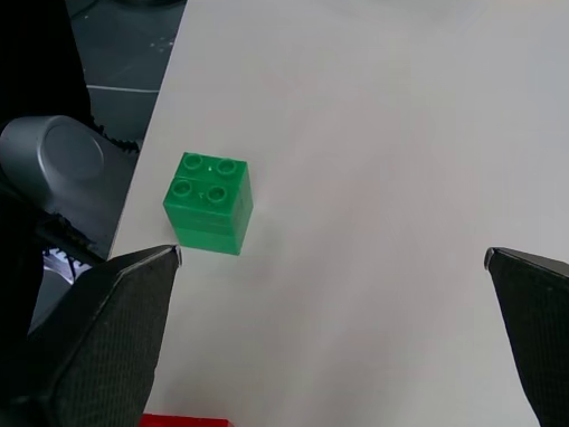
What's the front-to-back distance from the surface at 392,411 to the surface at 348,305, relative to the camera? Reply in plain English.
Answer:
The difference in camera distance, the surface at 348,305 minus the surface at 392,411, is 2.9 centimeters.
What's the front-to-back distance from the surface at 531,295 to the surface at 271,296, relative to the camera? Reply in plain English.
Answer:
The difference in camera distance, the surface at 271,296 minus the surface at 531,295, is 12.8 centimeters.
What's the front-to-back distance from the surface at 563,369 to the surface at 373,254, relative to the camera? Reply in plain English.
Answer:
The difference in camera distance, the surface at 373,254 minus the surface at 563,369, is 15.0 centimeters.
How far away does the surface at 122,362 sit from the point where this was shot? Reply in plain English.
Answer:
From the lens, the surface at 122,362 is about 7.0 centimeters away.
